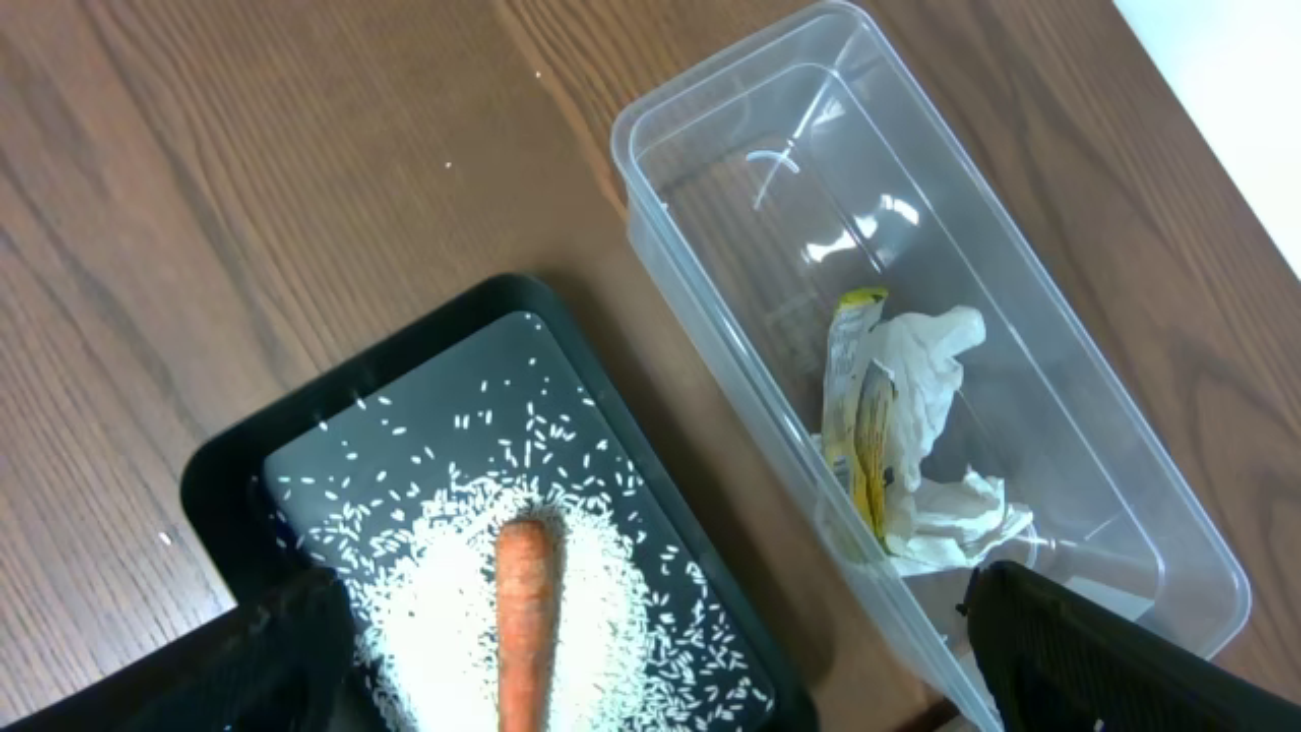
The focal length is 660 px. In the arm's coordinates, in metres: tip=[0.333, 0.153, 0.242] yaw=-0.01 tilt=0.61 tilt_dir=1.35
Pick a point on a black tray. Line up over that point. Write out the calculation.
Black tray: at (232, 501)
Spot straight below the gripper: (580, 499)
Gap right in the picture: about -0.166 m
Gap up in the picture: about -0.002 m
Picture right, in the arm's axes = (cos(yaw), sin(yaw)) = (cos(-0.01), sin(-0.01)) = (1.000, -0.010)
Picture up, in the arm's axes = (-sin(yaw), cos(yaw)) = (0.010, 1.000)
Move = gap right * picture right + gap up * picture up = -0.166 * (1.000, -0.010) + (-0.002) * (0.010, 1.000) = (-0.166, 0.000) m
Goal = tip + move = (0.333, 0.153) + (-0.166, 0.000) = (0.167, 0.153) m
Distance to move = sqrt((-0.166)^2 + 0.000^2) = 0.166 m
Lined up already (within 0.02 m)? 0.166 >= 0.02, so no
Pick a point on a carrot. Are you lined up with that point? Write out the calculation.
Carrot: at (525, 566)
Spot straight below the gripper: (580, 499)
Gap right in the picture: about -0.026 m
Gap up in the picture: about -0.030 m
Picture right, in the arm's axes = (cos(yaw), sin(yaw)) = (cos(-0.01), sin(-0.01)) = (1.000, -0.010)
Picture up, in the arm's axes = (-sin(yaw), cos(yaw)) = (0.010, 1.000)
Move = gap right * picture right + gap up * picture up = -0.026 * (1.000, -0.010) + (-0.030) * (0.010, 1.000) = (-0.026, -0.030) m
Goal = tip + move = (0.333, 0.153) + (-0.026, -0.030) = (0.307, 0.123) m
Distance to move = sqrt((-0.026)^2 + (-0.030)^2) = 0.040 m
Lined up (within 0.02 m)? 0.040 >= 0.02, so no
